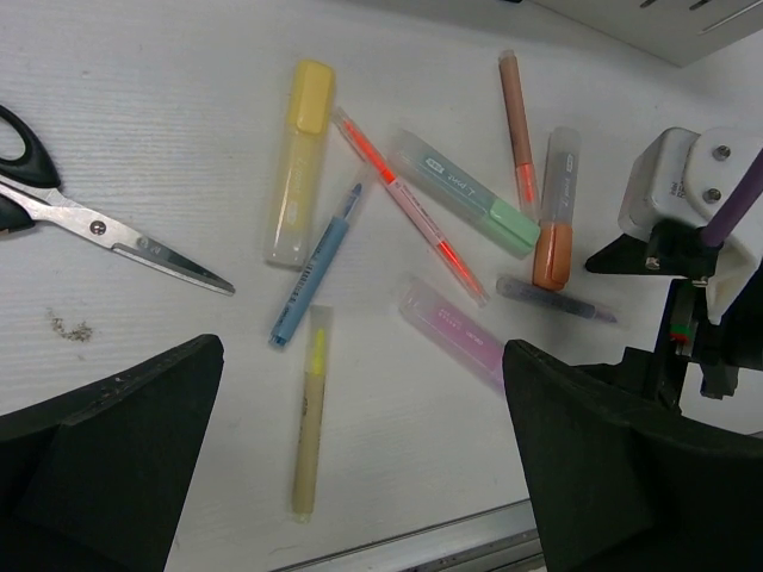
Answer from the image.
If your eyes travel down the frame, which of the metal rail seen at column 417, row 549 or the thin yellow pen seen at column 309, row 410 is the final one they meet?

The metal rail.

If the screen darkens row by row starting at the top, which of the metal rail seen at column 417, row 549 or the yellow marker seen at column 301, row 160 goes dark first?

The yellow marker.

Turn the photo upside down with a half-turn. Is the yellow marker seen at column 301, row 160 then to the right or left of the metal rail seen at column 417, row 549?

Right.

